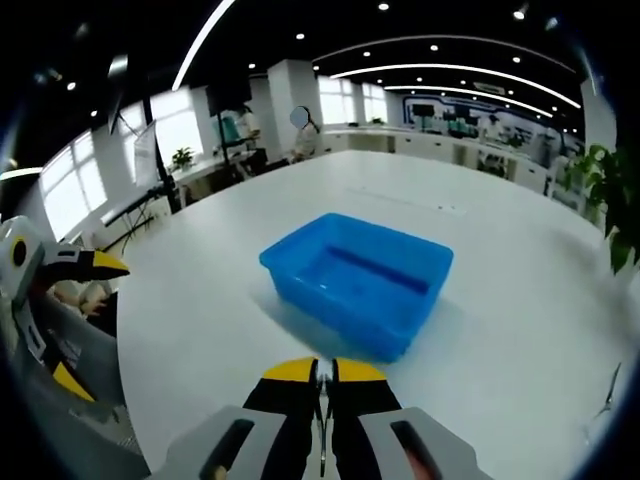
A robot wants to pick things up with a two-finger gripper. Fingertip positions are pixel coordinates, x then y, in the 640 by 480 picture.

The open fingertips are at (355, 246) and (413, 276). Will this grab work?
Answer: No

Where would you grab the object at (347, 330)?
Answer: [[404, 315], [429, 350]]

